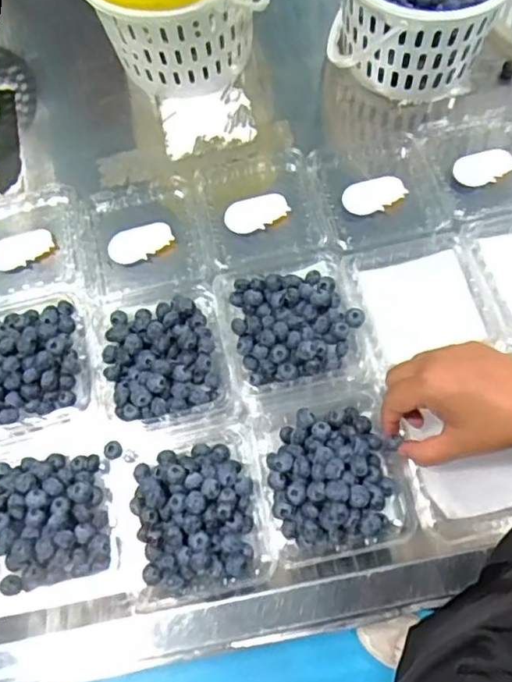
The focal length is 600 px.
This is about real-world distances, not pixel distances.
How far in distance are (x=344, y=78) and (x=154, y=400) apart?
1.345ft

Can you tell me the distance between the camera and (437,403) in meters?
0.418

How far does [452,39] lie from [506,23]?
5.13 inches

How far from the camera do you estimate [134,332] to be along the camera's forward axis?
0.540 meters

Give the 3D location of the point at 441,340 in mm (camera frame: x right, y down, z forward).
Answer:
(197, 0, 633)

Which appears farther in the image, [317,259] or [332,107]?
[332,107]

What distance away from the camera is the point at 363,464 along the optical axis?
18.26 inches

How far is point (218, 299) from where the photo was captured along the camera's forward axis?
555 mm

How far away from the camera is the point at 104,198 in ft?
2.042

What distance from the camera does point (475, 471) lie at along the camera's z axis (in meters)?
0.494

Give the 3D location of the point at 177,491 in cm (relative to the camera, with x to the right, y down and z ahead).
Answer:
(-6.1, 11.8, 47.4)

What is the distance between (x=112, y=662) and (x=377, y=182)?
0.485 meters

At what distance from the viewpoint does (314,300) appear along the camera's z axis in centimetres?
52.6

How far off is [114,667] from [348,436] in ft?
0.835

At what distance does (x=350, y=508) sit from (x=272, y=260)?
239 mm

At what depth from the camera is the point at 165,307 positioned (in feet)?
1.791

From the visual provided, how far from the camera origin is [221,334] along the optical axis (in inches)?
20.93

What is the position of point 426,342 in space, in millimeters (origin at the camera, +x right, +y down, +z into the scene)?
(182, 1, 637)

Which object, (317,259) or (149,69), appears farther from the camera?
(149,69)

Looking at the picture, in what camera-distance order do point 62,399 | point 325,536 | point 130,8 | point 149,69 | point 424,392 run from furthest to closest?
point 149,69 > point 130,8 > point 62,399 > point 325,536 > point 424,392

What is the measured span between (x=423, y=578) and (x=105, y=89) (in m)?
0.615

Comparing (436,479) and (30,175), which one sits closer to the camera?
(436,479)

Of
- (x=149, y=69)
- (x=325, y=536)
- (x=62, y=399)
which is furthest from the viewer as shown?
(x=149, y=69)
